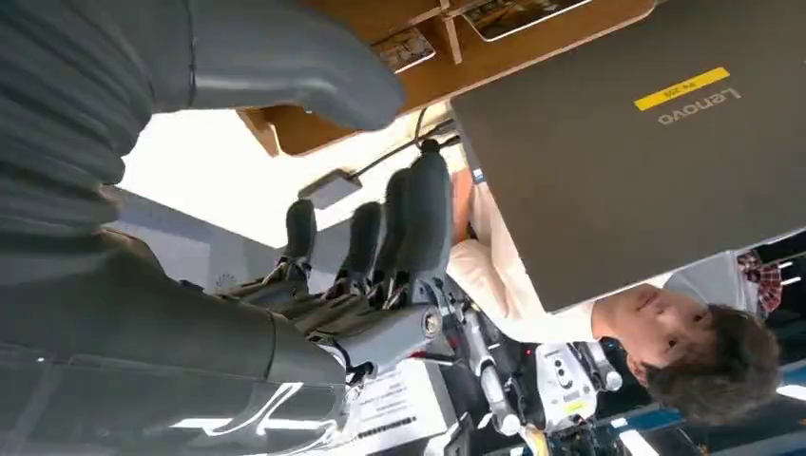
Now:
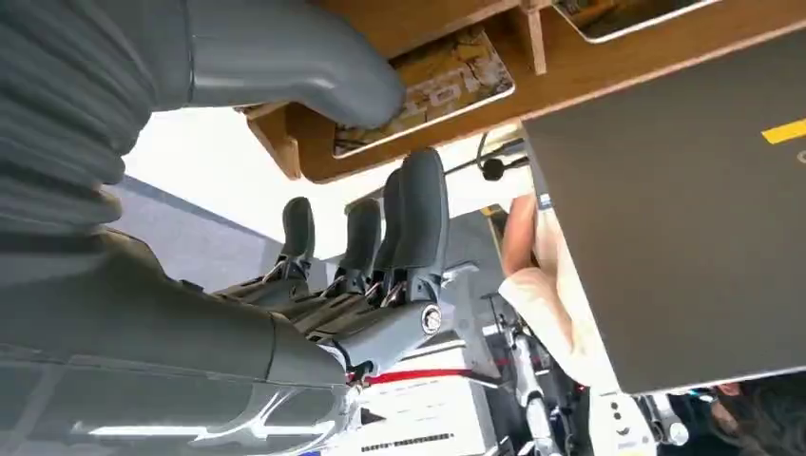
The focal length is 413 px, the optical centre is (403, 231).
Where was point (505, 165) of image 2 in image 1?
[440, 144]
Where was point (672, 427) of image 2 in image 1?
[608, 375]
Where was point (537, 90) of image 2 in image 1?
[457, 75]
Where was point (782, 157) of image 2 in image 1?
[651, 120]
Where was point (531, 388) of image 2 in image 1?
[483, 357]
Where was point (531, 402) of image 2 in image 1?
[485, 370]
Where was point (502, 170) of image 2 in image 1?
[438, 148]
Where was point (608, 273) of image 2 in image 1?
[529, 222]
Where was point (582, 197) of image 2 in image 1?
[504, 163]
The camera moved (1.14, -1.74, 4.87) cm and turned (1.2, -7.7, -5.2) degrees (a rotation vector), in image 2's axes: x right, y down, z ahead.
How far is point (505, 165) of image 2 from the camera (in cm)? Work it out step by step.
Same point in image 1: (440, 144)
Lens distortion: small
Corrected for the turn = (440, 144) rotated by (-1.2, 7.7, 5.2) degrees = (504, 157)
Disparity in y = 157 - 165 = -8 px, too small to triangulate
Estimated depth ≈ 45.0 cm
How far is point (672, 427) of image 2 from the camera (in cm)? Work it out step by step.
Same point in image 1: (608, 375)
Lens distortion: small
Corrected for the turn = (608, 375) rotated by (-1.2, 7.7, 5.2) degrees = (669, 419)
Disparity in y = 419 - 427 = -8 px, too small to triangulate
Estimated depth ≈ 176.6 cm
